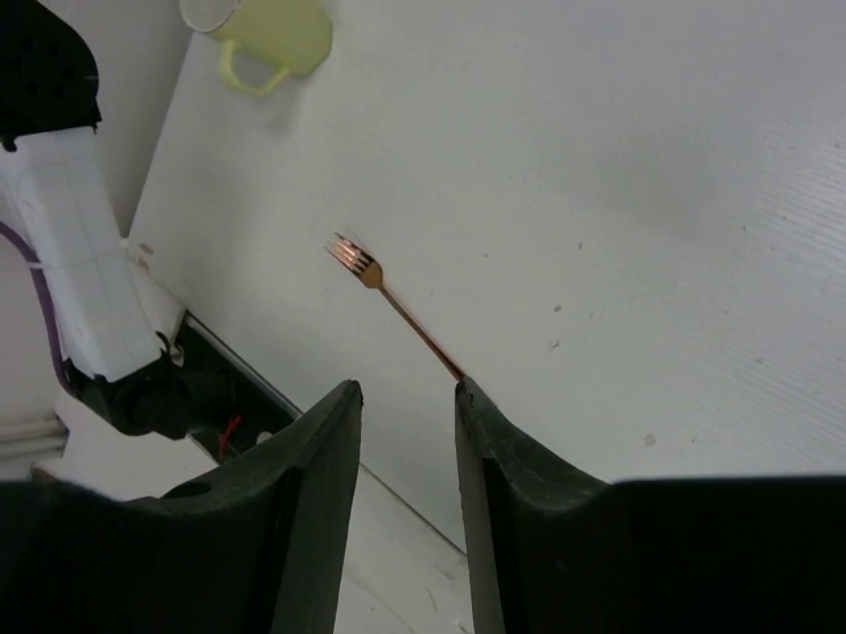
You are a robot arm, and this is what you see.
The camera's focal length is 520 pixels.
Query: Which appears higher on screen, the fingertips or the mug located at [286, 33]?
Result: In the image, the mug located at [286, 33] appears higher than the fingertips.
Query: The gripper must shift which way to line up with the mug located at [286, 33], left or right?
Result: Easy: left.
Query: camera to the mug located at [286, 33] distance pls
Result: Around 442 mm.
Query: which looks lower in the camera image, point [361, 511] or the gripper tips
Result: Point [361, 511] is lower in the camera image.
